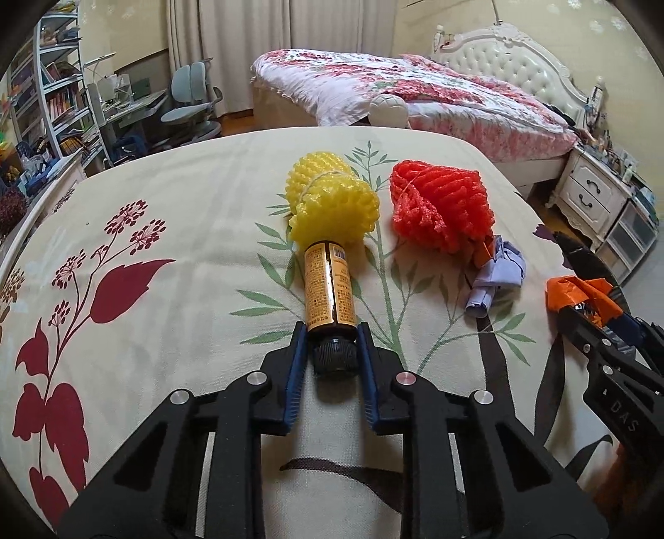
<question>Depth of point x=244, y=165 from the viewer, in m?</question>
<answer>About 0.248 metres</answer>
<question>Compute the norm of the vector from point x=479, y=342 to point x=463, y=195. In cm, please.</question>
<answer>About 8.3 centimetres</answer>
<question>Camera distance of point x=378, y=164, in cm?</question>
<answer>About 24.7 centimetres</answer>
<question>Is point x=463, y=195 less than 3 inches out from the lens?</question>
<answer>No</answer>
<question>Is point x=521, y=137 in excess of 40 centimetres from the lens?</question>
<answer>Yes</answer>
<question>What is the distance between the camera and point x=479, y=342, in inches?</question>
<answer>About 4.9 inches</answer>
